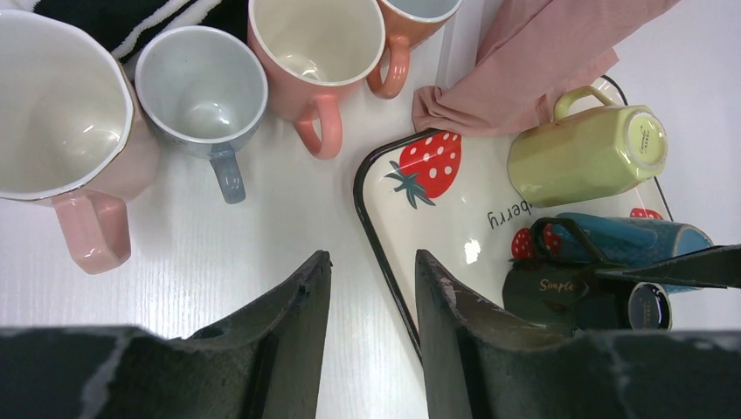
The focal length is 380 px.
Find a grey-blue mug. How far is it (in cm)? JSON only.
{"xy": [199, 78], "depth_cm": 25.4}
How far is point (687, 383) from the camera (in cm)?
3.1
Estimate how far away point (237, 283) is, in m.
0.284
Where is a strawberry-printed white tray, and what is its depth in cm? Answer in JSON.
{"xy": [440, 204], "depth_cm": 34.9}
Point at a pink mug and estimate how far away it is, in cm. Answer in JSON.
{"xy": [78, 144], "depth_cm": 25.8}
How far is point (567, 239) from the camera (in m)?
0.346
